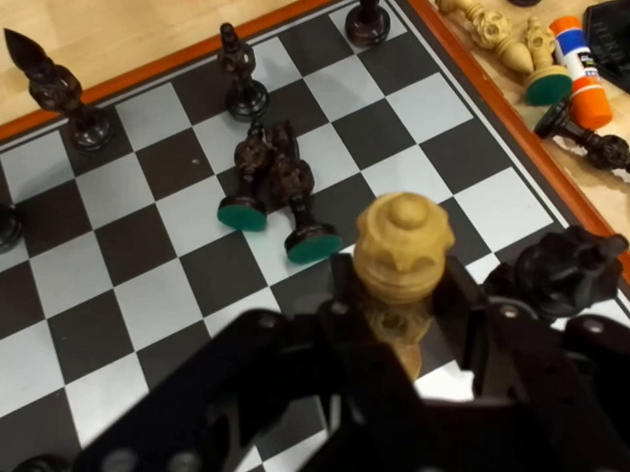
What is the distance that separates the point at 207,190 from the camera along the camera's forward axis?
0.29 m

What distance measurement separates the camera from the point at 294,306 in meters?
0.26

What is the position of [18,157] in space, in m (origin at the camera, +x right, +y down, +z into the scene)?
(-0.189, -0.051, 0.306)

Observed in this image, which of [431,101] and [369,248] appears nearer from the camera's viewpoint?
[369,248]

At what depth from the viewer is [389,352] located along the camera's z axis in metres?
0.10

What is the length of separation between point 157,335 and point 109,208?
0.09 m

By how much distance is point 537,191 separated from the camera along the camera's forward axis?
0.919 ft

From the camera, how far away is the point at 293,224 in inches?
11.03

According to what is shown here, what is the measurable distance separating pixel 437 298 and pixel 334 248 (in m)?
0.10

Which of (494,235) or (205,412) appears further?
(494,235)

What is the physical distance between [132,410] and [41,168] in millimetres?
266

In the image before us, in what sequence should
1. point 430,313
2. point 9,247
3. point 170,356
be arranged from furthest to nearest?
point 9,247 → point 170,356 → point 430,313

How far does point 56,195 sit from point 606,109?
344 mm

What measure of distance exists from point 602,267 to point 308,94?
215mm

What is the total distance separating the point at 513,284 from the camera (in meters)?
0.18

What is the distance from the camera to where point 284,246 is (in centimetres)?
27.6

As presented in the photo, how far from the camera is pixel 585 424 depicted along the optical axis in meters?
0.08

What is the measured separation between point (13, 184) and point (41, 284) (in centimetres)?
7.2

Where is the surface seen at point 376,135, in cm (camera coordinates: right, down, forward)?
(3.8, -6.3, 29.9)

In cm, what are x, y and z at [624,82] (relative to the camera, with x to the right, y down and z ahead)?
(20.6, -10.2, 32.2)

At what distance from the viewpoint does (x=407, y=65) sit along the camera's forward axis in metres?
0.32

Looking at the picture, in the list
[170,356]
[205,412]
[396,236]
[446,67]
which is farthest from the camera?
[446,67]

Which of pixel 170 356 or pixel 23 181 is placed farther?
pixel 23 181
